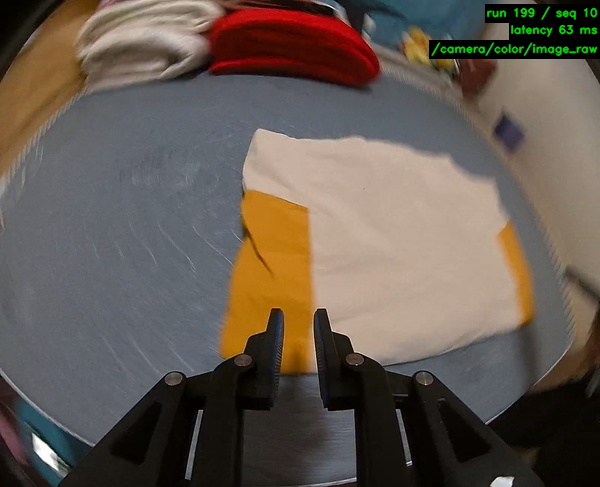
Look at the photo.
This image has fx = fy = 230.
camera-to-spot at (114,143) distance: 36.3 centimetres
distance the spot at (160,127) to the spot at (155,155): 12.0 centimetres
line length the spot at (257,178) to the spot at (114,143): 40.1 centimetres
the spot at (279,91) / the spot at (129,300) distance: 67.4 centimetres
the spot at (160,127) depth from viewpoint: 41.0 centimetres
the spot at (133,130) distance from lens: 39.2 centimetres
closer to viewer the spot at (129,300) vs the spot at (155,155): the spot at (129,300)
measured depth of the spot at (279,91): 57.7 centimetres
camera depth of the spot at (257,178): 32.2 centimetres
